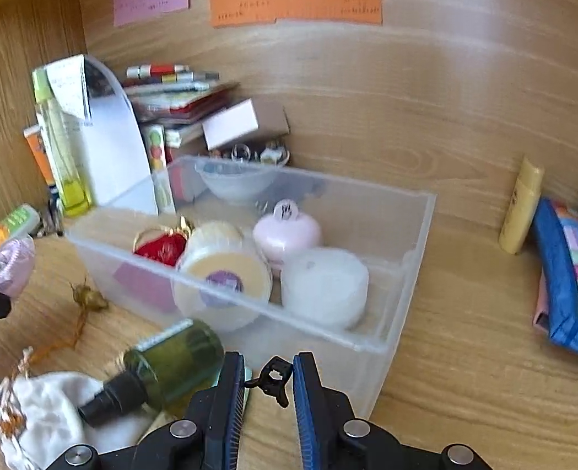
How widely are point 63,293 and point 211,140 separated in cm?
23.1

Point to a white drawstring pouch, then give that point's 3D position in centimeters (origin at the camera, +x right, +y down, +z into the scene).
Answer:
(50,421), at (-11.5, 8.7, 11.5)

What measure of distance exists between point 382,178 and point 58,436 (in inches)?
15.41

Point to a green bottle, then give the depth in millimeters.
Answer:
[166,366], 168 millimeters

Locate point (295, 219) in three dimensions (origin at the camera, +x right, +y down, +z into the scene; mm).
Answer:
(6, -13, 284)

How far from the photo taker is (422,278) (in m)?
0.289

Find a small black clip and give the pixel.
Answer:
(273, 380)

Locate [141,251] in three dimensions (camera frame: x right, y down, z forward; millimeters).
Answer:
(-137, 13, 295)

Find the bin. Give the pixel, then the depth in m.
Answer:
[403,300], 0.162 m

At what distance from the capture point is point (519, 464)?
139 millimetres

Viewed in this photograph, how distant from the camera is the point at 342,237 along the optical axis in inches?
12.26

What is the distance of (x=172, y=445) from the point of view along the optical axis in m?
0.062

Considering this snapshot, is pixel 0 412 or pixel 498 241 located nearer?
pixel 0 412

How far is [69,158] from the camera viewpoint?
1.264 feet

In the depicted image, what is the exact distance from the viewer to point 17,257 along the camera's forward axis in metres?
0.175

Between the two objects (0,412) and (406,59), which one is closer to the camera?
(0,412)

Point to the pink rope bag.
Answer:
[6,267]

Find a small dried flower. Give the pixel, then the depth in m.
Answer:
[88, 297], 0.264 m

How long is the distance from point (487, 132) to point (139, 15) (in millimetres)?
479

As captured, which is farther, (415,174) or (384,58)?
(415,174)

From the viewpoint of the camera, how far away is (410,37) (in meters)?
0.295

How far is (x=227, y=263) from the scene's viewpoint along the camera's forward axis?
216 mm

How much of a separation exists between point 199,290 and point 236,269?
43 mm
